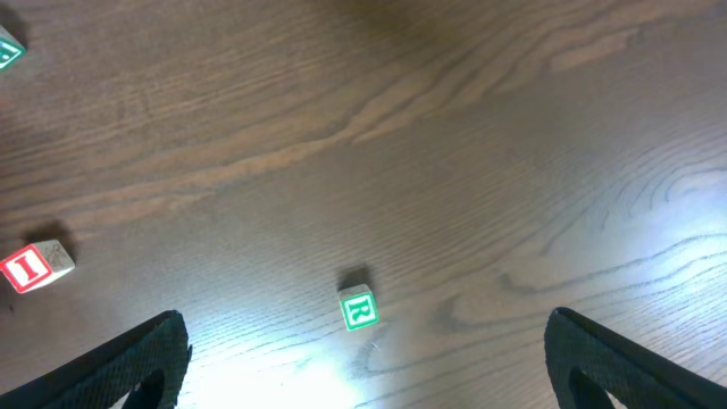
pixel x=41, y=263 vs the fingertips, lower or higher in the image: higher
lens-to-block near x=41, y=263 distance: 29 centimetres
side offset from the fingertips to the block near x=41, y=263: 26 centimetres to the left
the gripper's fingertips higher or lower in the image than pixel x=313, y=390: higher
